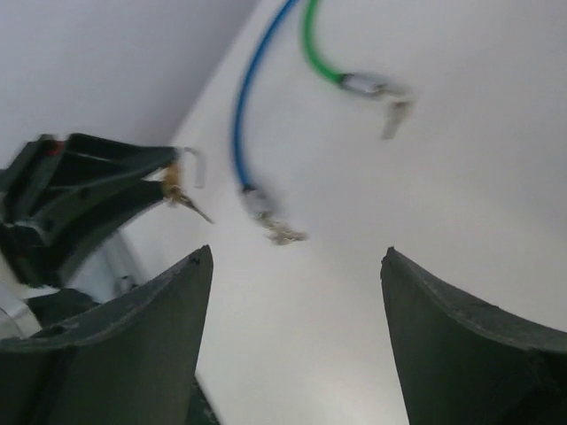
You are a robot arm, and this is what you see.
the point at 437,201 depth (from camera) ... 12.7 inches
the point at 33,156 depth ... 10.6 inches
the point at 307,155/the point at 176,211 closer to camera ... the point at 307,155
the point at 360,199 range from camera ... 14.7 inches
the point at 334,117 depth estimate ... 17.0 inches
lens-to-point at 376,228 distance ... 13.9 inches
range the point at 307,155 to the point at 334,117 ... 2.1 inches
